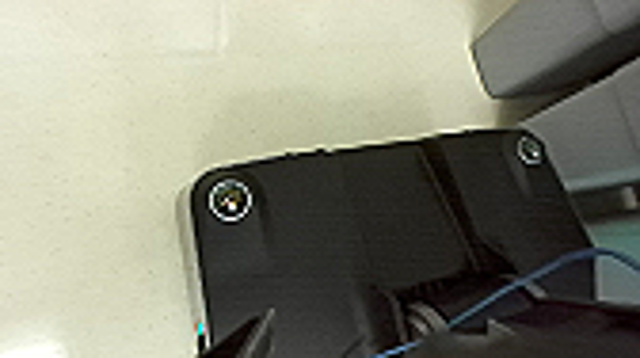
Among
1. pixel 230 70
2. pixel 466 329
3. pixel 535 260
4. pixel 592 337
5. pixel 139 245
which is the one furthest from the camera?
pixel 230 70

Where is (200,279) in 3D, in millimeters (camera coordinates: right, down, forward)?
(-149, 125, 429)

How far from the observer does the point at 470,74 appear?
1.028m

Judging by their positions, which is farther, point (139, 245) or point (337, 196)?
point (139, 245)

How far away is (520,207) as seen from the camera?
587mm

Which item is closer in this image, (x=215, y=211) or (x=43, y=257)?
(x=215, y=211)

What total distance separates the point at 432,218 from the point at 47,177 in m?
0.720

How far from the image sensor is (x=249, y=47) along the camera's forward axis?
0.847 meters

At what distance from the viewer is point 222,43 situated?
83.0 cm

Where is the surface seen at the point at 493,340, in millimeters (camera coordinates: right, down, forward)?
(59, 55, 118)

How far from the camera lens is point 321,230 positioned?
0.482 metres

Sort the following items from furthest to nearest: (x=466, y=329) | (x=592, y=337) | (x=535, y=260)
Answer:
(x=535, y=260) → (x=466, y=329) → (x=592, y=337)

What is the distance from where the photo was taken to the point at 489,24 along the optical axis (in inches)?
43.15

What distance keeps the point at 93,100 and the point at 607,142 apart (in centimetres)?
106.9

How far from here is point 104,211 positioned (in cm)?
68.0

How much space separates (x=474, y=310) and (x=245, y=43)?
0.752 metres

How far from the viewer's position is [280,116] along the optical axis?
2.730 feet

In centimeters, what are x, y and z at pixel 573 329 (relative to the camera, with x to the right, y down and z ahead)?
(23.2, 13.8, 31.6)

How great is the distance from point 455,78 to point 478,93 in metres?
0.085

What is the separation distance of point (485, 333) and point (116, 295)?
0.636m

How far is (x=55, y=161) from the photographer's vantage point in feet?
2.221

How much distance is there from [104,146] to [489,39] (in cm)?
104.7

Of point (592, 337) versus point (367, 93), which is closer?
point (592, 337)
